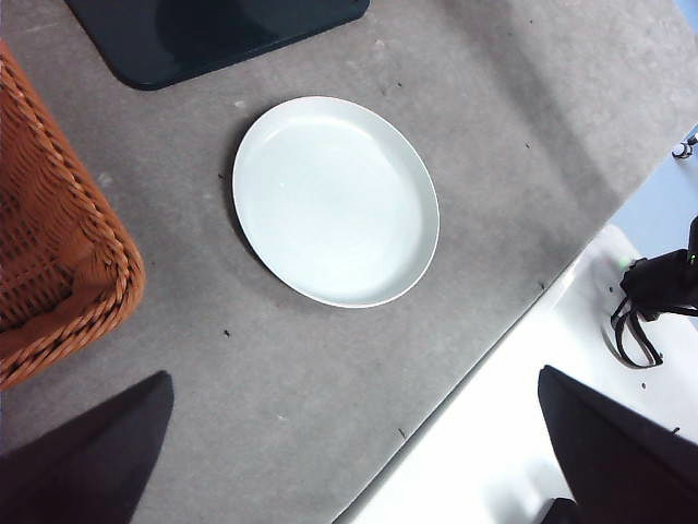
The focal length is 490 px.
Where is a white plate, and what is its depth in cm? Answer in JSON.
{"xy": [335, 201], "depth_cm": 42.2}
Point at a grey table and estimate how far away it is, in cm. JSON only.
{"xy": [513, 186], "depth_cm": 52.8}
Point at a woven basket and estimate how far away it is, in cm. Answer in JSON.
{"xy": [49, 273], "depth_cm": 31.1}
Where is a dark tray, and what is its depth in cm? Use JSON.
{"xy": [218, 33], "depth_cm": 41.4}
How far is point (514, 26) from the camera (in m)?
0.606
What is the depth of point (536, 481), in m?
0.436
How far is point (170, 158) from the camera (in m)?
0.374
